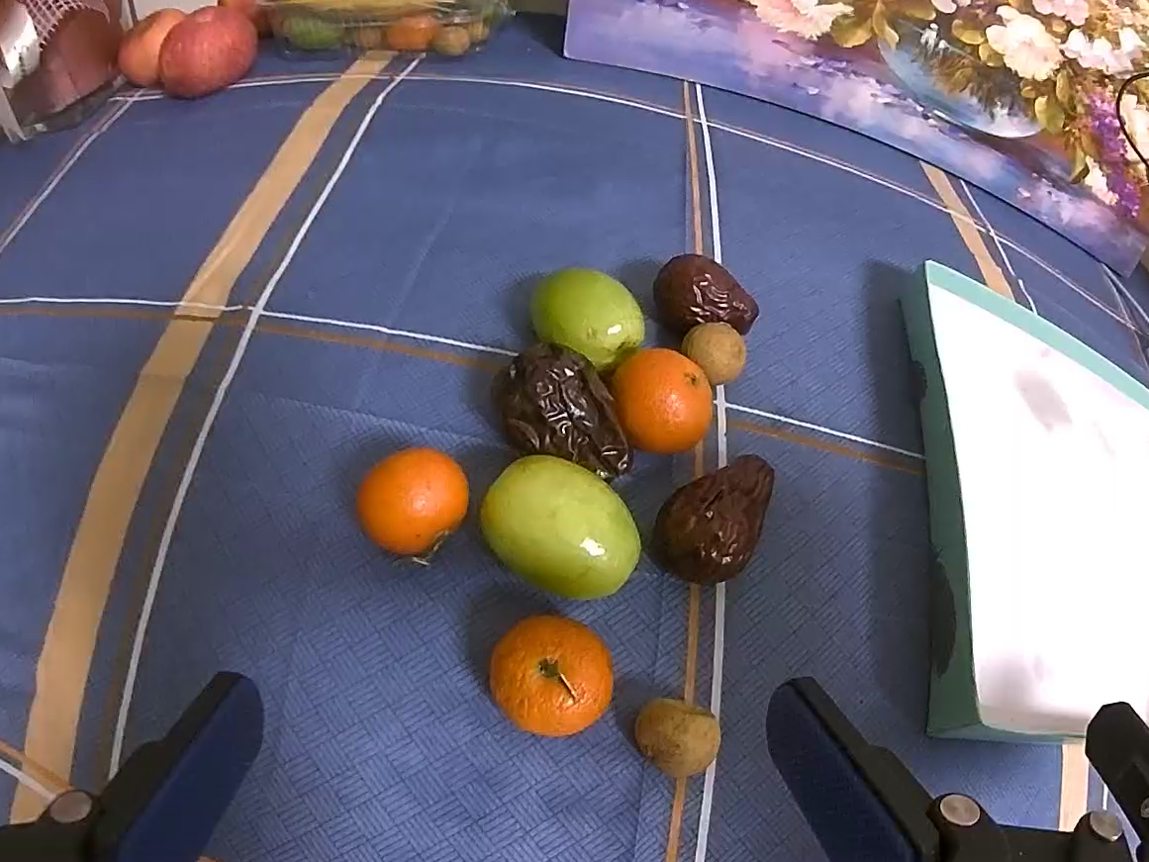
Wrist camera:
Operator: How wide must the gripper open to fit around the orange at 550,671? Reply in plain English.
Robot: 0.035 m wide.
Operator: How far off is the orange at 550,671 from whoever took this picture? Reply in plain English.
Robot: Its depth is about 0.164 m.
